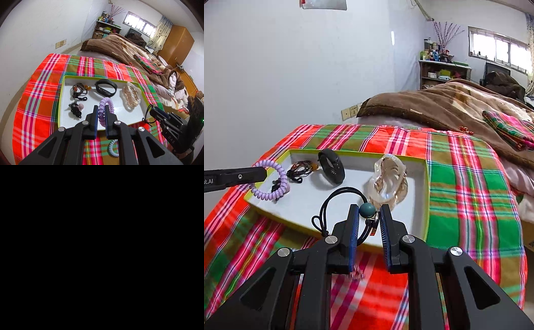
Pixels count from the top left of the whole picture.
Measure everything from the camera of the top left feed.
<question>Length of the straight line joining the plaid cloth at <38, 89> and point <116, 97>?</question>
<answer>25.3 centimetres</answer>
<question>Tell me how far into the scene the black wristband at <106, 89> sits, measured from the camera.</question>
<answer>26.5 centimetres</answer>
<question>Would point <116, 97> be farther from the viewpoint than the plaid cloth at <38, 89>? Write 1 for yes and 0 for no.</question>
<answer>1</answer>
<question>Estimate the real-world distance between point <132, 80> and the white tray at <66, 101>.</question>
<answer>31.0 centimetres</answer>
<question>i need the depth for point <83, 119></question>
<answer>17.7 centimetres</answer>
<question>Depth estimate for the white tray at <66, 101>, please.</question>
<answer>19.3 centimetres</answer>
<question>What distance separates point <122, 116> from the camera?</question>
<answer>21.3 centimetres</answer>
